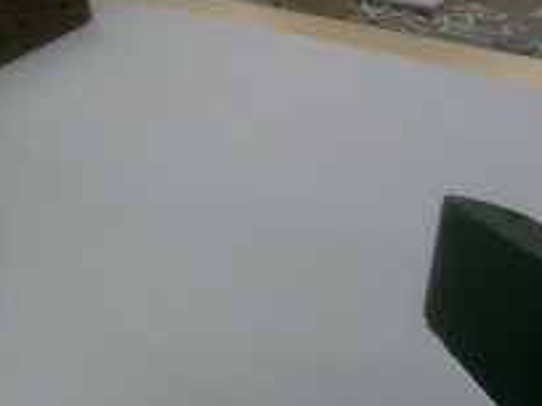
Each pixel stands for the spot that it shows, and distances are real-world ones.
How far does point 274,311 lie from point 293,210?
0.232 feet

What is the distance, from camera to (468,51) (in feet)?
1.70

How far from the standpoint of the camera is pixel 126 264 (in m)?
0.27

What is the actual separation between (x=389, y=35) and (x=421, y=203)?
263mm

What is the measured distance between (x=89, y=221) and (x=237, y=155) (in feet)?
0.33

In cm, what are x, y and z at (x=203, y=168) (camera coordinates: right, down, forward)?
(-4.1, -2.0, 33.8)

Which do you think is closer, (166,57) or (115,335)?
(115,335)

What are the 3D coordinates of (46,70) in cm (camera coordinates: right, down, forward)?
(-17.7, -10.5, 43.1)

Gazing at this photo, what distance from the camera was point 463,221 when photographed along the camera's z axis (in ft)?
0.32

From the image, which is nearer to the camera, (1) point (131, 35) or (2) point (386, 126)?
(2) point (386, 126)

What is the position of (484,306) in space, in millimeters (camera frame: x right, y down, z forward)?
(31, 16, 95)

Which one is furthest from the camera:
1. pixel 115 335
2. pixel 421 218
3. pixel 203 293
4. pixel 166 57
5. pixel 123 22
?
pixel 123 22

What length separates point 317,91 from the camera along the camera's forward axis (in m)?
0.42

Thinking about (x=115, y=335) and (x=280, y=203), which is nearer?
(x=115, y=335)

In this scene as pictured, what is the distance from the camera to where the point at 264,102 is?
1.323 ft

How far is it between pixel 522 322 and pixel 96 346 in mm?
185

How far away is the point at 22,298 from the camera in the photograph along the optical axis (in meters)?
0.25

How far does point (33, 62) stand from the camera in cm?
44.2

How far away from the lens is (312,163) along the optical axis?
34.6cm

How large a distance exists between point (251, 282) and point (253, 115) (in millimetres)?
152

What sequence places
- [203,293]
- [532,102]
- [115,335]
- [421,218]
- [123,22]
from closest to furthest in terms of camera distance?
[115,335] < [203,293] < [421,218] < [532,102] < [123,22]

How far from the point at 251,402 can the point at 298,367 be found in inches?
0.98

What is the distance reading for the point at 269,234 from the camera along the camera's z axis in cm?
29.6
